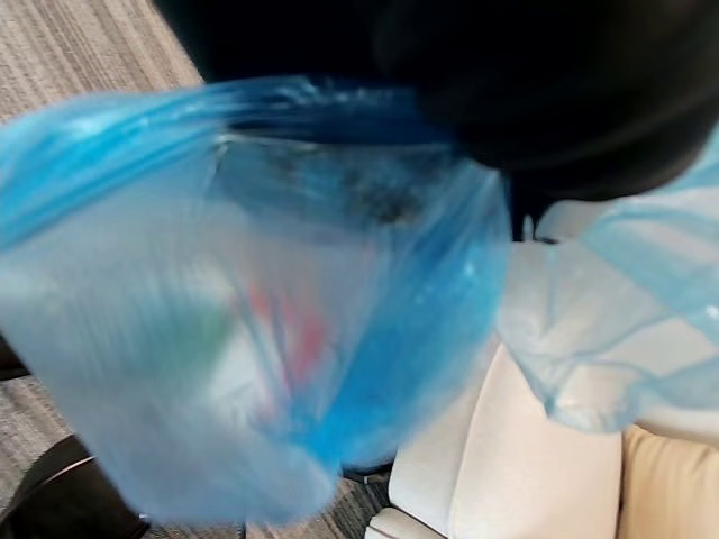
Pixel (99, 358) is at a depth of 0.130 metres.
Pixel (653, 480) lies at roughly 0.698 metres from the camera.
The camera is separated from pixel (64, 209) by 0.120 metres.
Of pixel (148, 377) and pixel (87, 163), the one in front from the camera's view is pixel (87, 163).
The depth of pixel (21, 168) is 0.121 metres.
